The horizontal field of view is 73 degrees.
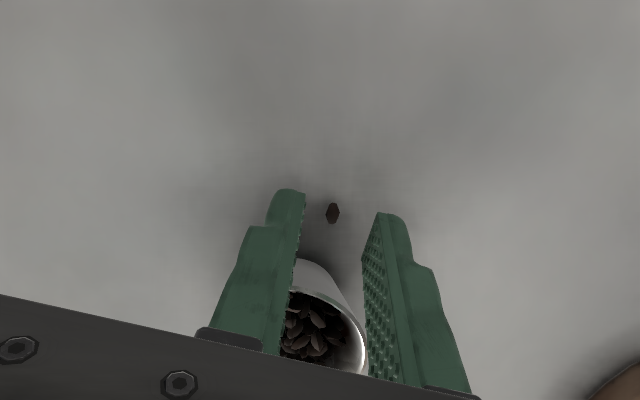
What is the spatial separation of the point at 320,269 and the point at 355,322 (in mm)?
33

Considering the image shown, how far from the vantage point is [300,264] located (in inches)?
6.83

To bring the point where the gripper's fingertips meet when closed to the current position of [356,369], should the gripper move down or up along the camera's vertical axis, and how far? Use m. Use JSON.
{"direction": "down", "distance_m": 0.054}

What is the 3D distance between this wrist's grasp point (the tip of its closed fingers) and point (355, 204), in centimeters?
2.2

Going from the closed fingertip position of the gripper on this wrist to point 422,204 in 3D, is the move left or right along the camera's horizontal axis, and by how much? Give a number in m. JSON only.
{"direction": "right", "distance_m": 0.035}

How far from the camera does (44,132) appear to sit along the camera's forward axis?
164 mm

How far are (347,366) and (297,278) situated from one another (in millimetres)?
43

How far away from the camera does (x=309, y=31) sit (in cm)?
14.4

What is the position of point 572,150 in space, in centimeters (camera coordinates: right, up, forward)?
(9.2, 1.8, 15.7)

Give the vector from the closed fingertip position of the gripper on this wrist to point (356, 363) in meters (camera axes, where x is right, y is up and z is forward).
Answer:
(0.009, -0.052, 0.010)

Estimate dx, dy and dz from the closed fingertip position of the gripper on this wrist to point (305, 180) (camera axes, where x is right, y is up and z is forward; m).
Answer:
(-0.011, 0.017, 0.015)

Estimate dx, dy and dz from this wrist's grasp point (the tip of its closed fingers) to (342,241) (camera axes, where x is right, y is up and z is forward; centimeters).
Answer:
(0.4, -0.8, 2.6)

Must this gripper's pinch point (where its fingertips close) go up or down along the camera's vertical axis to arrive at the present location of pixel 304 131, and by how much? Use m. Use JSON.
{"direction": "up", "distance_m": 0.034}

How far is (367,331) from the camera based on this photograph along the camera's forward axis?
0.397 ft

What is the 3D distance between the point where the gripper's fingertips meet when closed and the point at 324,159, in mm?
27

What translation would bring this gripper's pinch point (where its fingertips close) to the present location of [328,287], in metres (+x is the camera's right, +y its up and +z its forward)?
(-0.002, -0.023, 0.006)

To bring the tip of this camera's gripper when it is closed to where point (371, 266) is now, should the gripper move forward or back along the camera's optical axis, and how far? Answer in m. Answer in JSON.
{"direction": "back", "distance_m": 0.019}

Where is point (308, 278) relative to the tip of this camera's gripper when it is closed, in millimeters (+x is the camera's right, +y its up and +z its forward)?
(-9, -19, 5)

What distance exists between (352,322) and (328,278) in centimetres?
2.6

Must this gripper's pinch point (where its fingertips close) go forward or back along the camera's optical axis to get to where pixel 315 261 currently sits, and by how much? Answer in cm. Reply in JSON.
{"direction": "forward", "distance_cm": 3.0}
